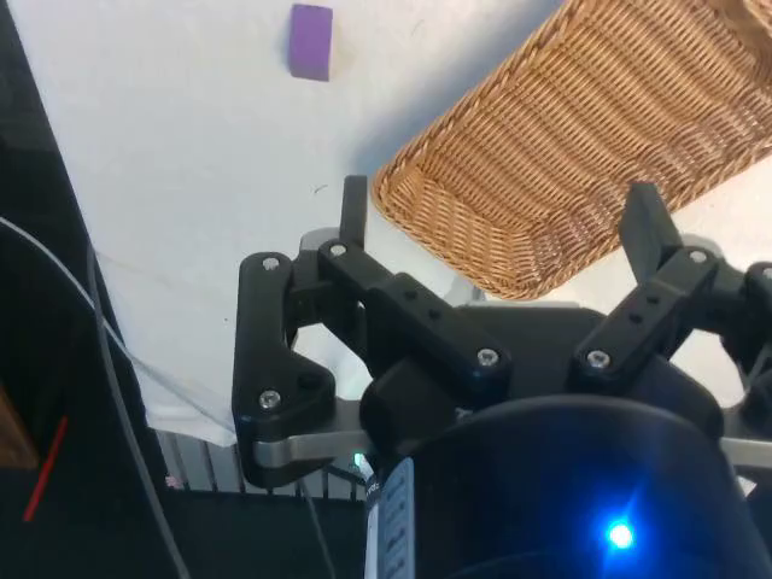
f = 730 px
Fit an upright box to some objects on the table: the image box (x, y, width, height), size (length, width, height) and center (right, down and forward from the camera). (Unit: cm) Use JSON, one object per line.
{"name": "purple block", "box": [290, 4, 43, 78], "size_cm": [4.9, 2.9, 2.8], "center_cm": [-5.5, -17.9, 54.6]}

